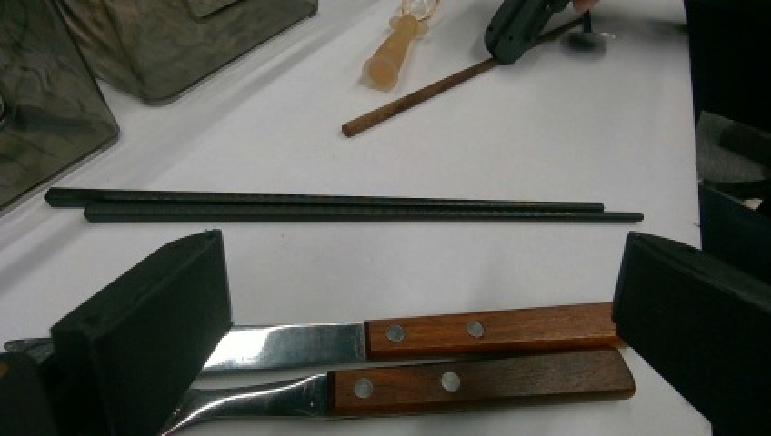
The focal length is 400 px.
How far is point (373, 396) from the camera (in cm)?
11.5
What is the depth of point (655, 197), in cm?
19.9
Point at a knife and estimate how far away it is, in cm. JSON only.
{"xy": [555, 327], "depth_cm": 13.4}
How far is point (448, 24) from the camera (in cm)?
30.0
